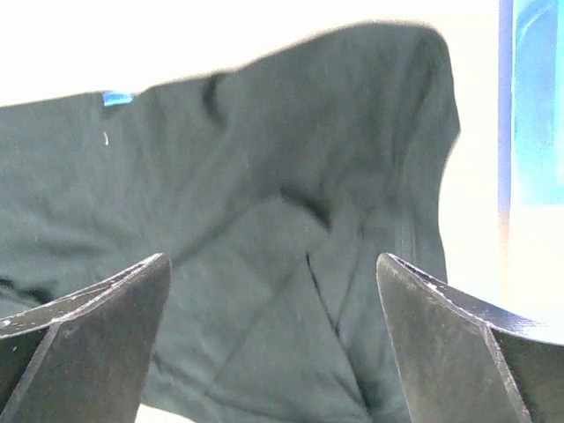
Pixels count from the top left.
Measure the straight-line distance from the point at (533, 396) to the creased cloth located at (264, 264).
Answer:
19.6 cm
Less than 18 cm between the lens and the creased cloth located at (264, 264)? Write 1 for yes and 0 for no.
Answer:
0
Which is the closer of the two, the point at (111, 185) or the point at (337, 136)?
Answer:
The point at (337, 136)
Would you say the point at (453, 270) lies more than 9.3 cm from where the camera is? Write 1 for yes and 0 for no.
Answer:
1
In terms of distance from the camera, by what margin does the point at (266, 381) exceed the point at (389, 231)?
Answer:
4.9 cm
Compute the norm of the vector from the point at (111, 185) to the point at (389, 231).
Answer:
20.7 cm
What's the z-distance of the point at (262, 281) from the camera?
Answer:
25.2 cm
